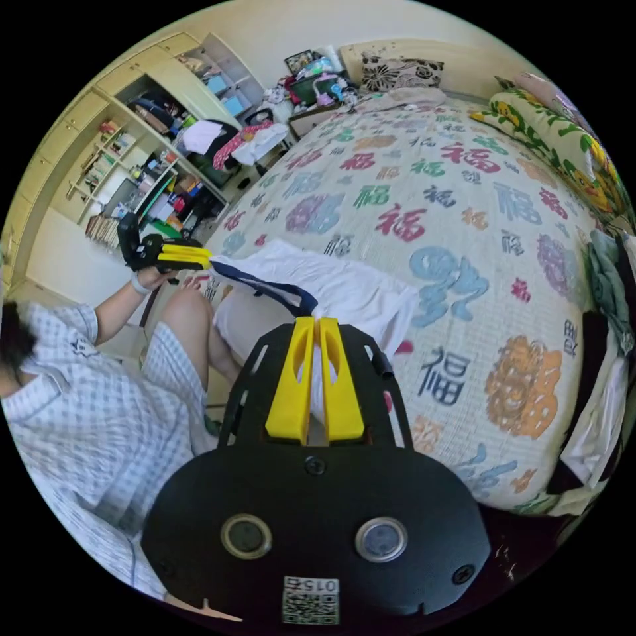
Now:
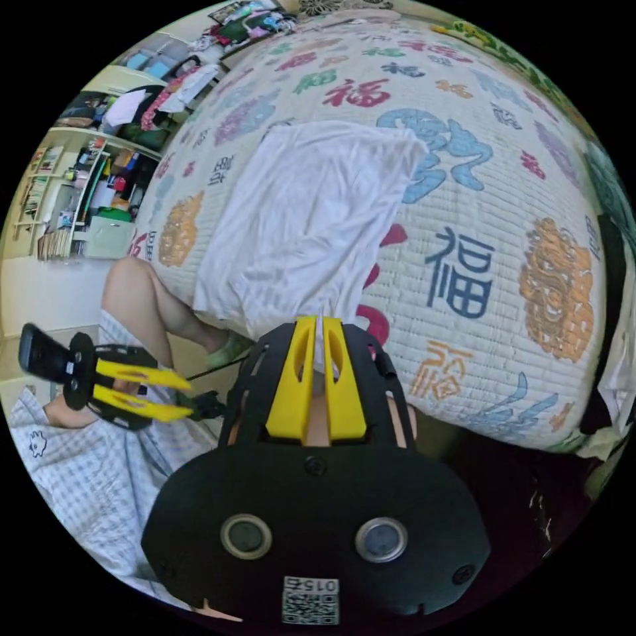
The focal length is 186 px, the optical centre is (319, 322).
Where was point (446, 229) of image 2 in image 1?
[439, 348]
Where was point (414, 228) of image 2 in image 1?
[419, 345]
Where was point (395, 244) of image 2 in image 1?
[405, 354]
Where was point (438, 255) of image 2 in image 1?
[430, 364]
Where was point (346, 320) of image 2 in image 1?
hidden
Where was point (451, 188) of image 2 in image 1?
[448, 319]
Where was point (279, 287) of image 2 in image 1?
hidden
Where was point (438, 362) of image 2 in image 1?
[420, 430]
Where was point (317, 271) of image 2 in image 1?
hidden
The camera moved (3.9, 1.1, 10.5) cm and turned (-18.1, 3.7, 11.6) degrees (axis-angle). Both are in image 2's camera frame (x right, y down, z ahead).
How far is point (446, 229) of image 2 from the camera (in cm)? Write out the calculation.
In image 1: (439, 348)
Lens distortion: too large to triangulate
Depth by eye ~ 12.8 cm
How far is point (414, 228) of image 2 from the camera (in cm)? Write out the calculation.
In image 1: (419, 345)
Lens distortion: too large to triangulate
Depth by eye ~ 13.9 cm
